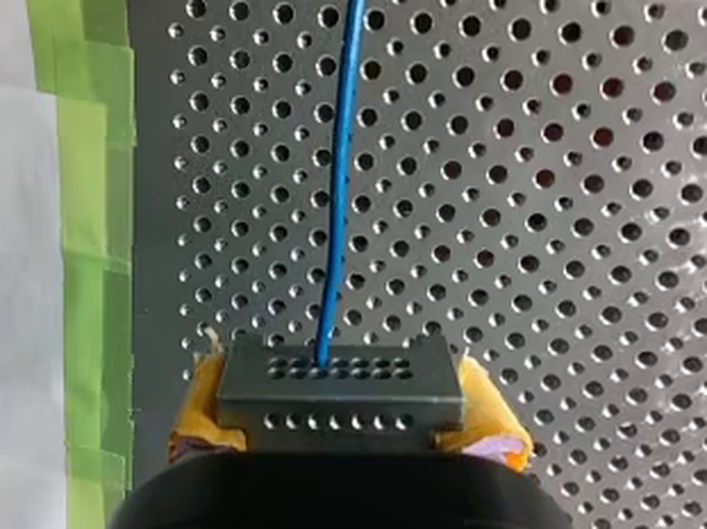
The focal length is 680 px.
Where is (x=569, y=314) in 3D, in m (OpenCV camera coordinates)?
(0.103, 0.024, 0.329)

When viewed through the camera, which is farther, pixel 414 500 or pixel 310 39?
pixel 310 39

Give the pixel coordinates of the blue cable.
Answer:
(339, 162)

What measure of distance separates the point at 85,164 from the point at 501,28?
0.684 feet

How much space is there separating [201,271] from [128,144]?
0.07m

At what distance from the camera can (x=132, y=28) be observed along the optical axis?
314 mm

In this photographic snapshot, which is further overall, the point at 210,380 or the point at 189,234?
the point at 189,234

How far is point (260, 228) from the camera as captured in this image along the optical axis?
1.110 ft

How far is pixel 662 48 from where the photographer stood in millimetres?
280

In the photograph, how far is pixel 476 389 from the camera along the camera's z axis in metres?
0.12

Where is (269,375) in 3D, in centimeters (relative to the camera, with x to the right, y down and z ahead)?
(-1.5, 1.9, 11.7)

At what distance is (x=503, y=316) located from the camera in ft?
1.10

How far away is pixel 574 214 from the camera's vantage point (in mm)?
309

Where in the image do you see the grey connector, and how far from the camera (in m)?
[339, 384], 0.114 m

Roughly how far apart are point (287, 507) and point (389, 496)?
0.038ft

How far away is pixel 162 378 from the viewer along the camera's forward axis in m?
0.38

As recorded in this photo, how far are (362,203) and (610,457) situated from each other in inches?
7.09

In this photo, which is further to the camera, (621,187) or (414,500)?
(621,187)

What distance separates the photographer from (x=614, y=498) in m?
0.36
